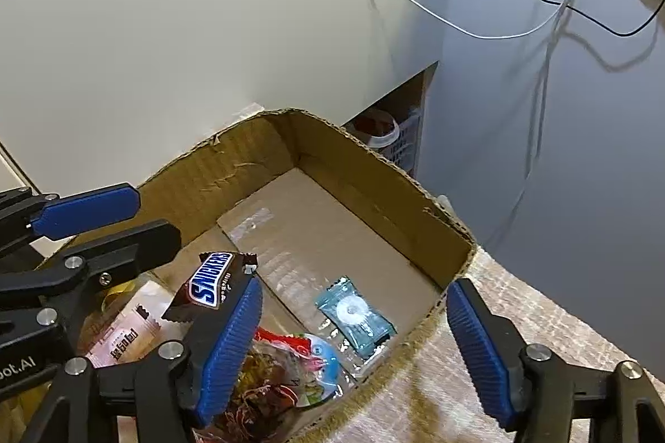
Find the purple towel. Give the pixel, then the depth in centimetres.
Not in frame.
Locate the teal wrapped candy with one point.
(x=355, y=314)
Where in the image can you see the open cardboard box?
(x=383, y=171)
